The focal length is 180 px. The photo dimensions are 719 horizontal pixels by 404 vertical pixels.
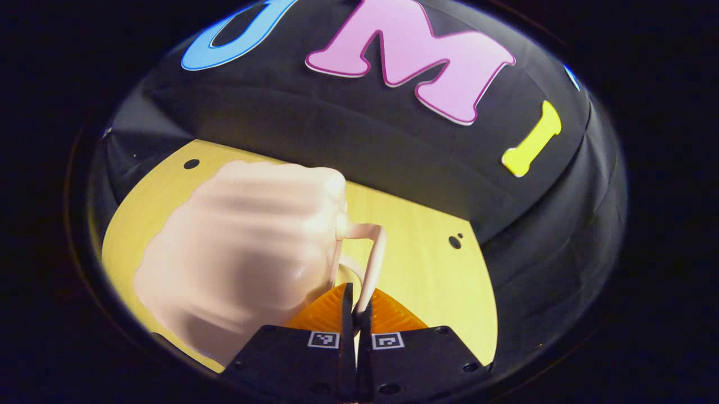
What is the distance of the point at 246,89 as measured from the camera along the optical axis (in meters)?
0.249

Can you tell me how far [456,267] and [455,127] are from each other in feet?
1.391

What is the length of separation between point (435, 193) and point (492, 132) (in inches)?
10.78

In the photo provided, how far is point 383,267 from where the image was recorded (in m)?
0.381

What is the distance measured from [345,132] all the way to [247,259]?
343 mm

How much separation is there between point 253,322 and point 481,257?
0.671 meters

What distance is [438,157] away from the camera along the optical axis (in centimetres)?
39.7

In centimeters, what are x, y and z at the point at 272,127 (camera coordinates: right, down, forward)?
(-21.8, -21.4, 35.9)

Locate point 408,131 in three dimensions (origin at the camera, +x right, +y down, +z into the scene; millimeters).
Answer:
(94, -177, 347)

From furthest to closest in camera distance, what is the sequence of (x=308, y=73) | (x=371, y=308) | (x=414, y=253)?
(x=414, y=253)
(x=308, y=73)
(x=371, y=308)

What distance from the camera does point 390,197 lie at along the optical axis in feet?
1.854

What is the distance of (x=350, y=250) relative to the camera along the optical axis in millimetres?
386

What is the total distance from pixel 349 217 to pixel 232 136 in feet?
1.451

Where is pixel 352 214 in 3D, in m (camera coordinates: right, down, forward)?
(-0.028, 0.026, 0.459)

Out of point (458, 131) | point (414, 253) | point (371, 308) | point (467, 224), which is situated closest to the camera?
point (371, 308)

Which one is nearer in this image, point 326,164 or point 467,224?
point 326,164

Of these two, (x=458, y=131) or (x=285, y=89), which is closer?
(x=285, y=89)

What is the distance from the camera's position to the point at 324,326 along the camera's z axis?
0.243ft

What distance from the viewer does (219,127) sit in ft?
1.160

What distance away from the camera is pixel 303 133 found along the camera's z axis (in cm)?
37.9

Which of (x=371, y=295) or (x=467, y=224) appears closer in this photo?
(x=371, y=295)

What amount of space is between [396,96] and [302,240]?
31.7cm

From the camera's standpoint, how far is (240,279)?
10.8 centimetres
